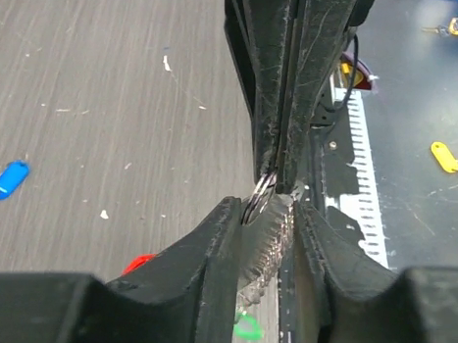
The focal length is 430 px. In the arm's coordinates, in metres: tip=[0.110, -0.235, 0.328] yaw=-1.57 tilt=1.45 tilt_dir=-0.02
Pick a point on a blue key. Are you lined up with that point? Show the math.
Blue key: pixel (8, 179)
Where the gripper would land if lowered vertically: (264, 205)
Gap right in the image ≈ -0.241 m
Gap up in the image ≈ 0.159 m
Image right, in the arm's axes = (cos(yaw), sin(yaw)) = (cos(-1.57), sin(-1.57)) = (0.001, -1.000)
Image up, in the arm's axes = (-sin(yaw), cos(yaw)) = (1.000, 0.001)
Move = gap right × image right + gap up × image up = -0.241 × (0.001, -1.000) + 0.159 × (1.000, 0.001) = (0.159, 0.241) m
New position = tip + move = (0.110, -0.235) + (0.159, 0.241) = (0.269, 0.006) m
Length of the move = √(0.159² + 0.241²) = 0.289 m
Lined up (within 0.02 m)? 0.289 ≥ 0.02, so no
